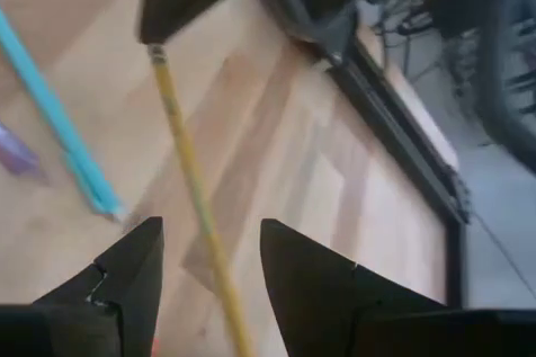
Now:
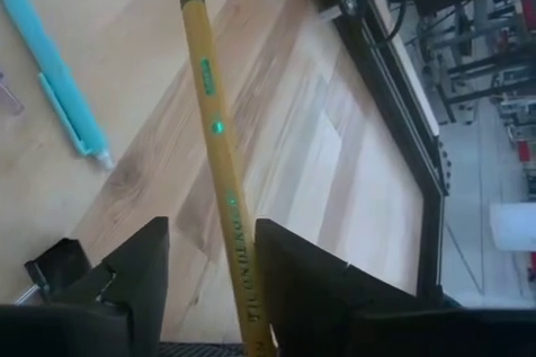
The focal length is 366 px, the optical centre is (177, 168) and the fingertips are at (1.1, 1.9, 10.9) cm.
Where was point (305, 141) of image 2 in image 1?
[304, 182]
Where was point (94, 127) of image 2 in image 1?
[109, 190]
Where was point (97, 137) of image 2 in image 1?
[112, 198]
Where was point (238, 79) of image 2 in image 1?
[234, 135]
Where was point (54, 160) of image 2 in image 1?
[77, 222]
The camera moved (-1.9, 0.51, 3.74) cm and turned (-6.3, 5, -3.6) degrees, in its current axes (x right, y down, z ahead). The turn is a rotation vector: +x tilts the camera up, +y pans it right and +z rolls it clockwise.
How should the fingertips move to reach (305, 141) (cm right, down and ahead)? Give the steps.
Match in image 1: (304, 182)
Lens distortion: small
Corrected for the turn = (304, 182) rotated by (6.3, -5, 3.6) degrees = (269, 149)
Parallax in x = 269 - 305 = -36 px
Pixels from centre = 269 - 177 = 92 px
Depth = (focal length * move right - pixels from centre * move ahead) / parallax = (366 * (-1.9) - 92 * 3.74) / (-36) = (-695.4 - 344.08) / (-36) = -1039.48 / (-36) = 28.9 cm
Right of the camera = (x - centre x) * depth / focal length = (305 - 177) * 28.9 / 366 = 10.1 cm
Down from the camera = (y - centre y) * depth / focal length = (141 - 168) * 28.9 / 366 = -2.1 cm
From the fingertips = (right, down, depth) - fingertips = (10.1, -2.1, 28.9) - (1.1, 1.9, 10.9) = (9.0, -4.0, 18.0) cm
If I closed now, would that point be between the fingertips? no
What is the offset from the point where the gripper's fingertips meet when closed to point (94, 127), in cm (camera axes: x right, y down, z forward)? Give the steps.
Match in image 1: (109, 190)
Lens distortion: small
Corrected for the turn = (109, 190) rotated by (6.3, -5, 3.6) degrees = (75, 144)
Parallax in x = 75 - 94 = -19 px
Pixels from centre = 75 - 177 = -102 px
Depth = (focal length * move right - pixels from centre * move ahead) / parallax = (366 * (-1.9) - (-102) * 3.74) / (-19) = (-695.4 - (-381.48)) / (-19) = -313.92 / (-19) = 16.5 cm
Right of the camera = (x - centre x) * depth / focal length = (94 - 177) * 16.5 / 366 = -3.7 cm
Down from the camera = (y - centre y) * depth / focal length = (127 - 168) * 16.5 / 366 = -1.8 cm
From the fingertips = (right, down, depth) - fingertips = (-3.7, -1.8, 16.5) - (1.1, 1.9, 10.9) = (-4.8, -3.7, 5.6) cm
If I closed now, would that point be between the fingertips? no
